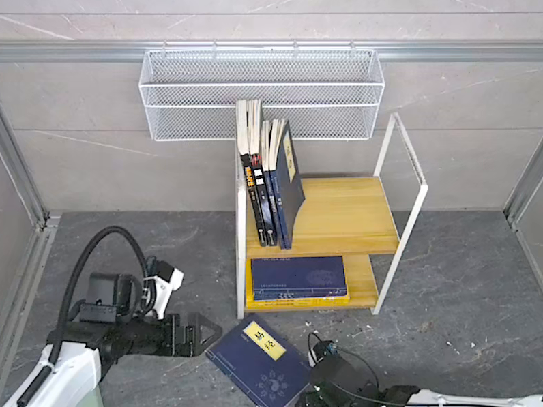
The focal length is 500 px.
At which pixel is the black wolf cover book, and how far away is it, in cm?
(261, 183), 77.7 cm
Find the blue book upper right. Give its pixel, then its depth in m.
(271, 129), 0.816 m
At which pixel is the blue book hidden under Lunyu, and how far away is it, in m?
(303, 275), 0.990 m
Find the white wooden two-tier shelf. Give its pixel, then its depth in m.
(302, 243), 0.899 m
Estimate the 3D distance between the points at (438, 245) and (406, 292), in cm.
17.0
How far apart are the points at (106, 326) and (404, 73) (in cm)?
76.1
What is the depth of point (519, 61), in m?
0.975
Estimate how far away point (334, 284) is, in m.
0.990
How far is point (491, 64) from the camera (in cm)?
98.0
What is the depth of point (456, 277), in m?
1.117
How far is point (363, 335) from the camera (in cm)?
101.9
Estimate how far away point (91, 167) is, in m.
1.159
